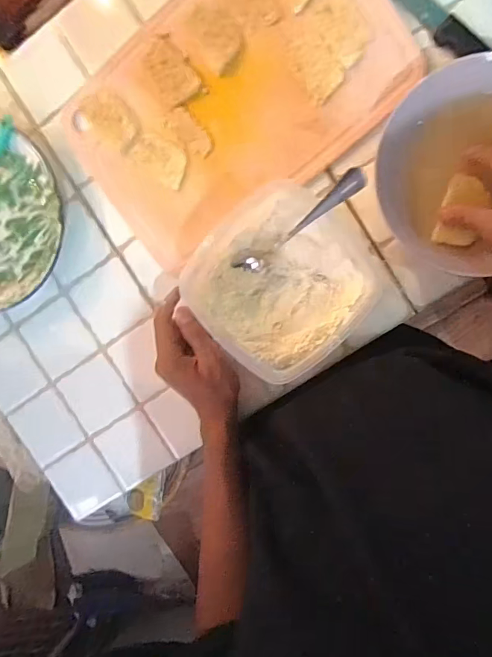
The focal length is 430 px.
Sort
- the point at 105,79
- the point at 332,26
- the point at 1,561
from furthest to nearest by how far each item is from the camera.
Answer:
the point at 1,561
the point at 105,79
the point at 332,26

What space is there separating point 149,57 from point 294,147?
7.22 inches

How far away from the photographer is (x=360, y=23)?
1.482 ft

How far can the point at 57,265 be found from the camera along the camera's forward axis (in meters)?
0.52

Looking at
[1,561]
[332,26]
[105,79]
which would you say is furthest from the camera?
[1,561]

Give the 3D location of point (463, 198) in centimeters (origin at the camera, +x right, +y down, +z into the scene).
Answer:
(21.8, -12.7, 42.9)

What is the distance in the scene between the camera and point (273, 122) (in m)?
0.48

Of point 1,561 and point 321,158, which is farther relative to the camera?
point 1,561

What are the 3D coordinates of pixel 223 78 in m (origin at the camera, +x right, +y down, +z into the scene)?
(-0.023, -0.264, 0.484)

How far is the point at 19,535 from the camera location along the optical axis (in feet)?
2.78

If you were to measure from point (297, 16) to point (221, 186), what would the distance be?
182 mm

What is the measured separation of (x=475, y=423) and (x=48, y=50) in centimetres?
62.5

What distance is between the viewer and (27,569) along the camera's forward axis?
152.3 cm

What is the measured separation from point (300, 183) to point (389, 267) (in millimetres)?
134

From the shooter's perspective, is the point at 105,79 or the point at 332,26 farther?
the point at 105,79

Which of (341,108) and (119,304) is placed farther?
(119,304)

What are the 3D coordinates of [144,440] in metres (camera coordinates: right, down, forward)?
(-0.126, 0.142, 0.527)

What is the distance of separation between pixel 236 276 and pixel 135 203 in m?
0.14

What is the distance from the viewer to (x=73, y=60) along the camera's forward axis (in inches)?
20.32

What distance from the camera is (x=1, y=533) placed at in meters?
0.85

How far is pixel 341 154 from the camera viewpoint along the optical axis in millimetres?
471

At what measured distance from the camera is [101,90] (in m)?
0.51

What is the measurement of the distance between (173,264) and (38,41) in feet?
0.97
